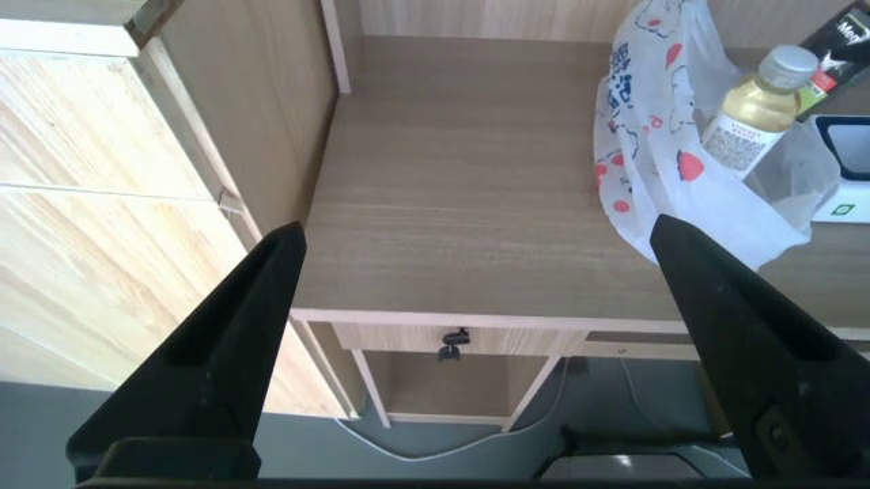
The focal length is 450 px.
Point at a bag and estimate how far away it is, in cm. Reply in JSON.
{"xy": [669, 80], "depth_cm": 44.8}
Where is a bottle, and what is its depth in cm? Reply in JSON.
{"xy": [753, 120], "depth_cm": 40.9}
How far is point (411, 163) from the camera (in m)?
0.547
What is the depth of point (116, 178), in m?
0.357
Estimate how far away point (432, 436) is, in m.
1.059
